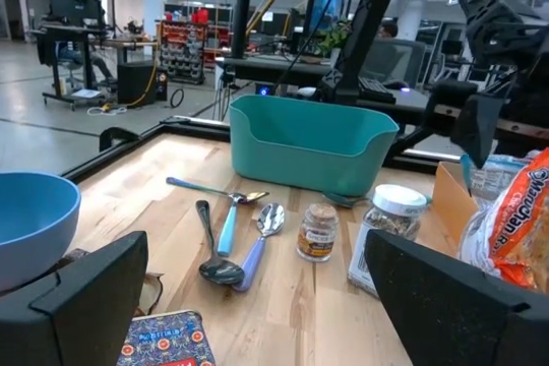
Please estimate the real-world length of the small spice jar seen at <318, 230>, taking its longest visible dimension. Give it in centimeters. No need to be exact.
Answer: 7 cm
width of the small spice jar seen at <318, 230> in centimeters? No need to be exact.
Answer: 4 cm
